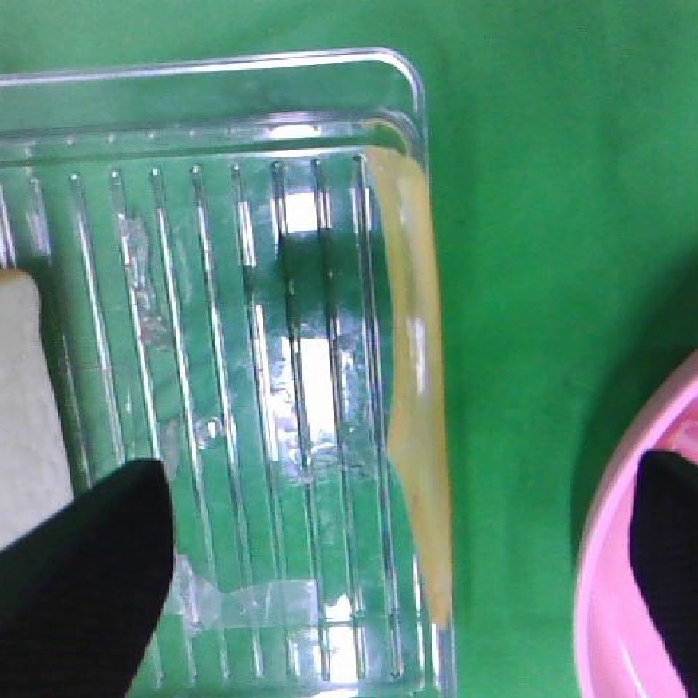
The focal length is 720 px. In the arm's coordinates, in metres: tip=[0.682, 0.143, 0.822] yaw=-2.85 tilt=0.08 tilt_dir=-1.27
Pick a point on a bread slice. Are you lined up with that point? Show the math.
Bread slice: pixel (2, 466)
Spot straight below the gripper: (393, 345)
Error right in the picture ≈ -0.097 m
Error up in the picture ≈ -0.024 m
Picture right, in the arm's axes = (cos(yaw), sin(yaw)) = (cos(-2.85), sin(-2.85)) = (-0.958, -0.287)
Picture up, in the arm's axes = (-sin(yaw), cos(yaw)) = (0.287, -0.958)
Move = error right * picture right + error up * picture up = -0.097 * (-0.958, -0.287) + (-0.024) * (0.287, -0.958) = (0.086, 0.051) m
Target = tip + move = (0.682, 0.143) + (0.086, 0.051) = (0.768, 0.194) m
Distance to move = sqrt(0.086^2 + 0.051^2) = 0.100 m
Lined up (within 0.02 m)? 0.100 >= 0.02, so no
